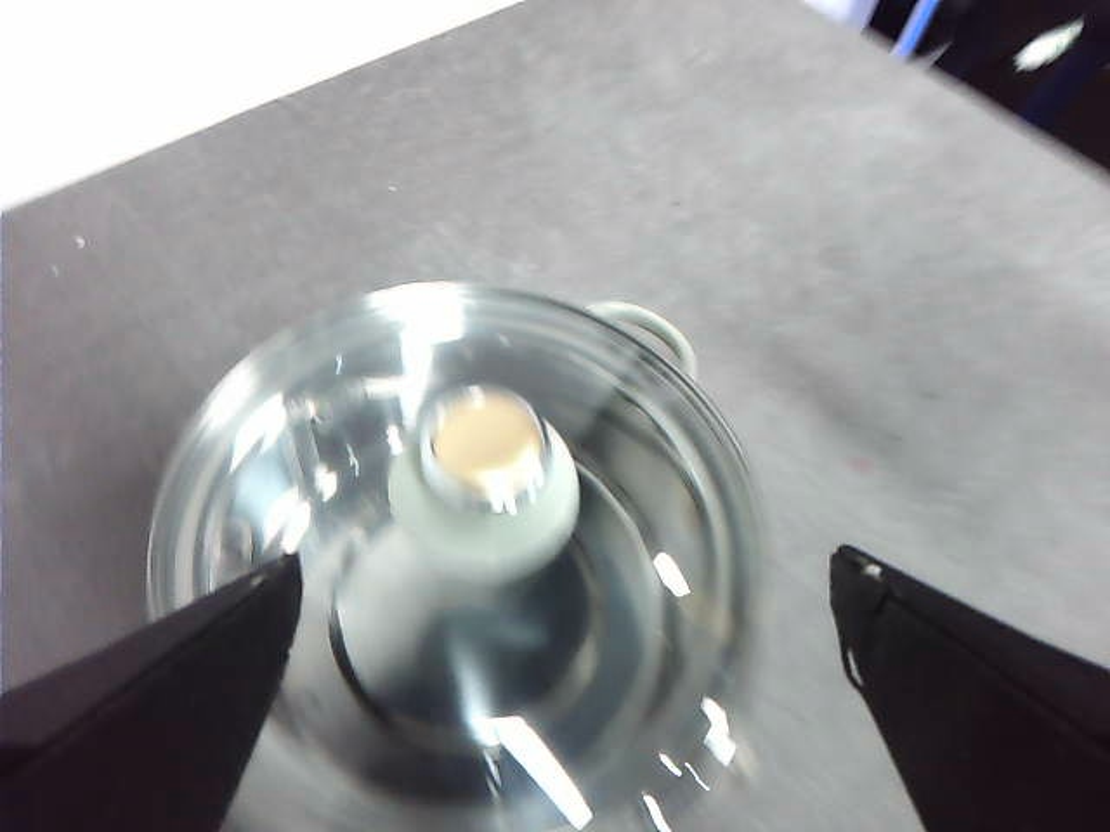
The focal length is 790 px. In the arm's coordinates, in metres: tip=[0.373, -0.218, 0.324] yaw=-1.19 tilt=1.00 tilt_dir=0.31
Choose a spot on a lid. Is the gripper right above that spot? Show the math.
Lid: pixel (453, 555)
Going straight down, the gripper lands at: (514, 816)
Gap right in the image ≈ -0.027 m
Gap up in the image ≈ 0.072 m
Image right, in the arm's axes = (cos(yaw), sin(yaw)) = (cos(-1.19), sin(-1.19)) = (0.372, -0.928)
Image up, in the arm's axes = (-sin(yaw), cos(yaw)) = (0.928, 0.372)
Move = gap right × image right + gap up × image up = -0.027 × (0.372, -0.928) + 0.072 × (0.928, 0.372) = (0.057, 0.052) m
Target = tip + move = (0.373, -0.218) + (0.057, 0.052) = (0.430, -0.166) m
Length of the move = √(0.057² + 0.052²) = 0.077 m
Lined up (within 0.02 m)? 0.077 ≥ 0.02, so no
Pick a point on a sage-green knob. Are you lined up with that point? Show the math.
Sage-green knob: pixel (483, 477)
Going straight down, the gripper lands at: (514, 816)
Gap right in the image ≈ -0.018 m
Gap up in the image ≈ 0.088 m
Image right, in the arm's axes = (cos(yaw), sin(yaw)) = (cos(-1.19), sin(-1.19)) = (0.372, -0.928)
Image up, in the arm's axes = (-sin(yaw), cos(yaw)) = (0.928, 0.372)
Move = gap right × image right + gap up × image up = -0.018 × (0.372, -0.928) + 0.088 × (0.928, 0.372) = (0.075, 0.049) m
Target = tip + move = (0.373, -0.218) + (0.075, 0.049) = (0.448, -0.169) m
Length of the move = √(0.075² + 0.049²) = 0.090 m
Lined up (within 0.02 m)? 0.090 ≥ 0.02, so no
